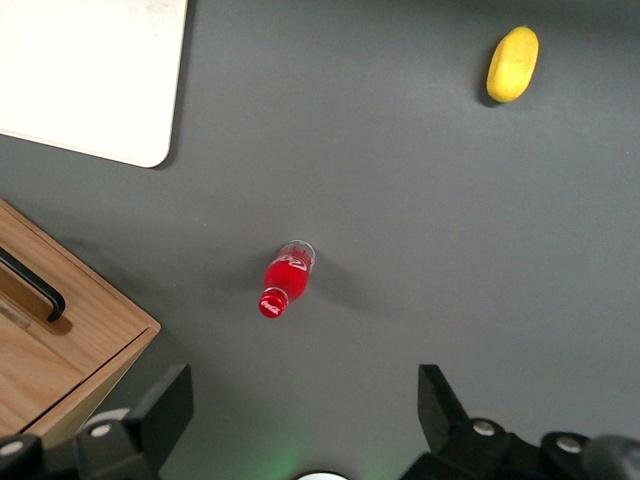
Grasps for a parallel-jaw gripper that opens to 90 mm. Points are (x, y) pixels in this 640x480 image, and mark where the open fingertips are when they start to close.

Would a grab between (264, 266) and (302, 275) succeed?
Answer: No

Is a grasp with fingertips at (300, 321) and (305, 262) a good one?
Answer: No

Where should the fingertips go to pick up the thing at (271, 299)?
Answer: [[255, 287], [297, 305]]

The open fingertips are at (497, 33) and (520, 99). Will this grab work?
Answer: Yes

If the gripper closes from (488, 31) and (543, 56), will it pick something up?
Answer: Yes

